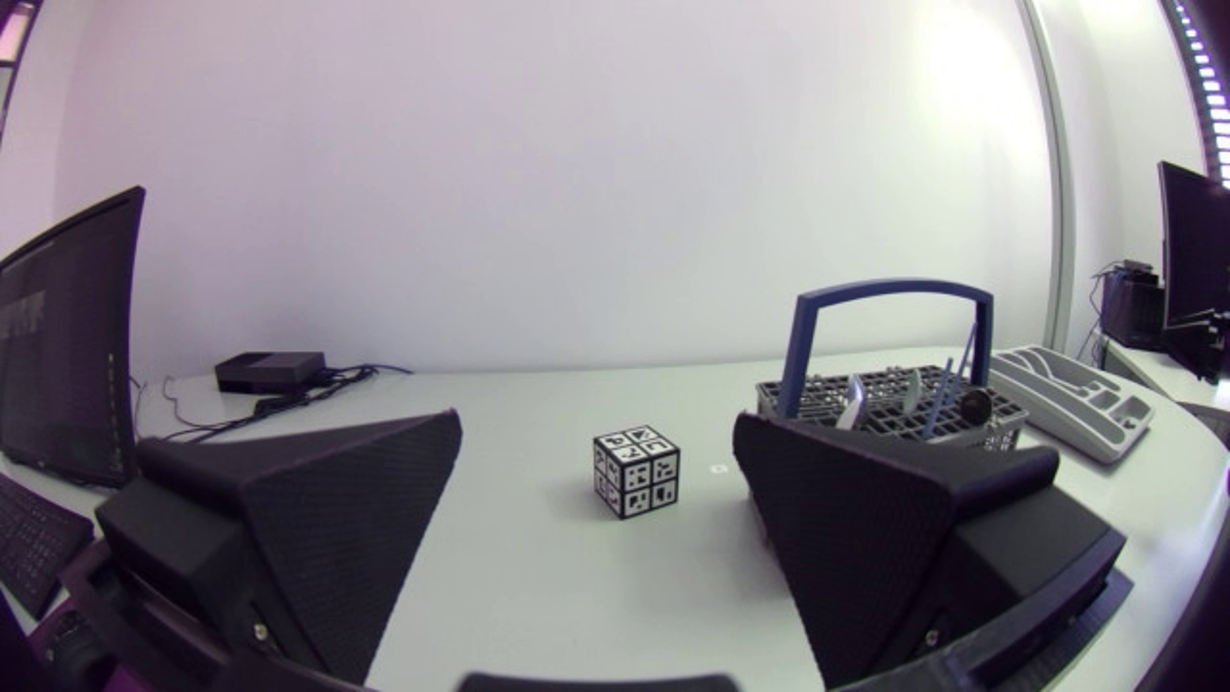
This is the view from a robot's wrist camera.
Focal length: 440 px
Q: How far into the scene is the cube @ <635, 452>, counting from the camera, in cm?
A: Roughly 37.0 cm
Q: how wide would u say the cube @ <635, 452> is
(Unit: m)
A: Roughly 0.078 m
